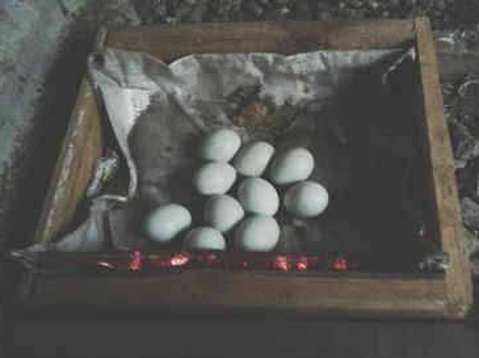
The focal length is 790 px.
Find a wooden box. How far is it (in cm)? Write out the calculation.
Location: (263, 282)
Edges: (42, 211), (452, 180)
Span in pixels = sqrt((452 - 42)**2 + (211 - 180)**2) = 411 px
Actual span ~ 43.9 cm
Depth = focal length * actual span / span in pixels = 790 * 43.9 / 411 = 84.4 cm
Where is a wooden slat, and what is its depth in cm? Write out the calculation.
Location: (261, 36)
Edges: (106, 41), (411, 33)
Span in pixels = sqrt((411 - 106)**2 + (41 - 33)**2) = 305 px
Actual span ~ 39.3 cm
Depth = focal length * actual span / span in pixels = 790 * 39.3 / 305 = 101.8 cm
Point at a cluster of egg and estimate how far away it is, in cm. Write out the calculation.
Location: (248, 196)
Edges: (146, 228), (312, 169)
Span in pixels = sqrt((312 - 146)**2 + (228 - 169)**2) = 176 px
Actual span ~ 21.6 cm
Depth = focal length * actual span / span in pixels = 790 * 21.6 / 176 = 97.0 cm
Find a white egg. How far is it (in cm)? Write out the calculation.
Location: (167, 222)
Edges: (147, 232), (188, 211)
Span in pixels = sqrt((188 - 147)**2 + (232 - 211)**2) = 46 px
Actual span ~ 5.5 cm
Depth = focal length * actual span / span in pixels = 790 * 5.5 / 46 = 94.5 cm
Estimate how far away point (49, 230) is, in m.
0.904
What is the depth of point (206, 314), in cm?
85.6
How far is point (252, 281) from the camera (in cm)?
83.5
